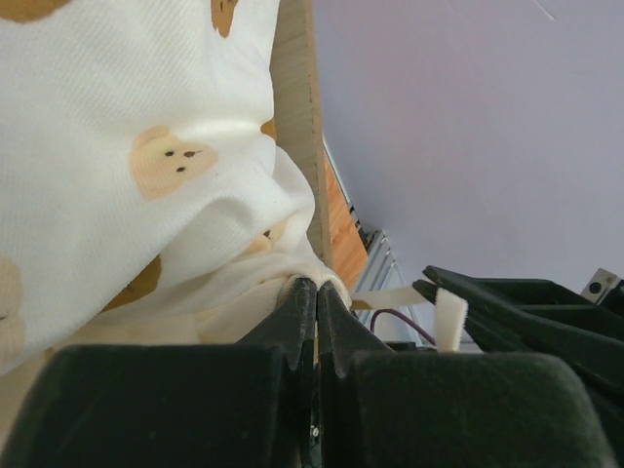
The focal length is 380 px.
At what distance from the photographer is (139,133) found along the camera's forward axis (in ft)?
0.39

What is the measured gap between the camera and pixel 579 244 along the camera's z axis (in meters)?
0.61

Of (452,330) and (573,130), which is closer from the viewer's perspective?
(452,330)

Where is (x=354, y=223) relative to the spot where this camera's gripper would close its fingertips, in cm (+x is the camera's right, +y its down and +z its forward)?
(6.3, -4.2, 49.9)

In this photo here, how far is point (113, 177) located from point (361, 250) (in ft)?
1.84

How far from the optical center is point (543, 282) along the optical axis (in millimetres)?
188

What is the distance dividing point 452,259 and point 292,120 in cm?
53.0

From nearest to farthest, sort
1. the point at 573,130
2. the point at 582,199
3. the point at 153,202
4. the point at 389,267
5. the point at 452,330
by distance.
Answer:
the point at 153,202 → the point at 452,330 → the point at 573,130 → the point at 582,199 → the point at 389,267

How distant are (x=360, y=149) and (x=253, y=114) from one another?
1.736 ft

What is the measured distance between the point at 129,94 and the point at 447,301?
5.35 inches

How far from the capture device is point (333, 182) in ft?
1.99

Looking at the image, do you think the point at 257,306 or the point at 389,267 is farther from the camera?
the point at 389,267

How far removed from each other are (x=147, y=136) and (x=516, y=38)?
54.0 centimetres

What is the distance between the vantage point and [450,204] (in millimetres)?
659

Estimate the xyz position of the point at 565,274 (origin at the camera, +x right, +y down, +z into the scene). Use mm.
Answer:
(423, 63, 645)

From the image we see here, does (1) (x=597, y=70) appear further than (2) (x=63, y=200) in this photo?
Yes

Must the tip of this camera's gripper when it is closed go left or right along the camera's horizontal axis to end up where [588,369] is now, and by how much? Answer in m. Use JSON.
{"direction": "right", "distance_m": 0.099}

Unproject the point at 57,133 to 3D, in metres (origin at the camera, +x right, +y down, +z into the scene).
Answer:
(-0.068, -0.027, 0.099)

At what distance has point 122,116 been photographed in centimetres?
11.2

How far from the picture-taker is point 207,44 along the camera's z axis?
0.424ft

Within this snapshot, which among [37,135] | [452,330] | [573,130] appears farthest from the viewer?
[573,130]

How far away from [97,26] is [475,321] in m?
0.16

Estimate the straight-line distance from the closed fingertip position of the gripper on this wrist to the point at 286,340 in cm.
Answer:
6.6

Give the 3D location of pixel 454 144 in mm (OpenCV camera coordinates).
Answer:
(217, -147, 601)

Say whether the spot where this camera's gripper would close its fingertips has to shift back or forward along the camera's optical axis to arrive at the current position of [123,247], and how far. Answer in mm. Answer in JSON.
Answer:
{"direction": "back", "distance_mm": 39}

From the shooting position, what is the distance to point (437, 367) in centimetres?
3.4

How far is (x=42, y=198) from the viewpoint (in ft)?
0.32
